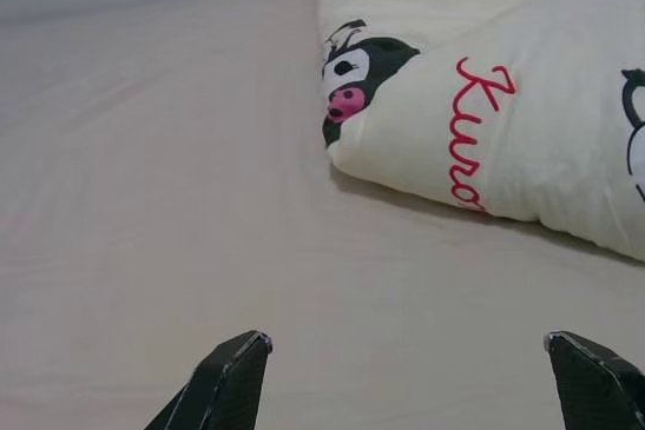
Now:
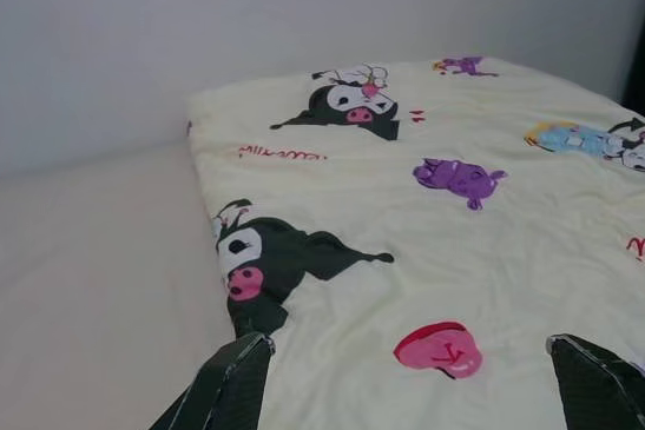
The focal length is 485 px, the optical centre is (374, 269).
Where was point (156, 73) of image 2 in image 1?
out of view
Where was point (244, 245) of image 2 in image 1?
[351, 67]
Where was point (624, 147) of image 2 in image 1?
out of view
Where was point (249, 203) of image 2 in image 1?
[363, 24]
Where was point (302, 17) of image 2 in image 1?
out of view
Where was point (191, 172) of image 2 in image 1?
[312, 2]
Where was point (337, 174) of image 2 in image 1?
[470, 0]
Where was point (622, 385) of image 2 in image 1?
on the gripper
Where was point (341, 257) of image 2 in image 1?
hidden
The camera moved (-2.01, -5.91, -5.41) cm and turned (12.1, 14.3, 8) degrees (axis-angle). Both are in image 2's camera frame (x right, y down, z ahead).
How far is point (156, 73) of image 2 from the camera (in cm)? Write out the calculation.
Same point in image 1: out of view, so can't triangulate
Depth: about 83.9 cm
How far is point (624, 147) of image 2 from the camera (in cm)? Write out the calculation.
Same point in image 1: out of view, so can't triangulate
Depth: about 69.1 cm
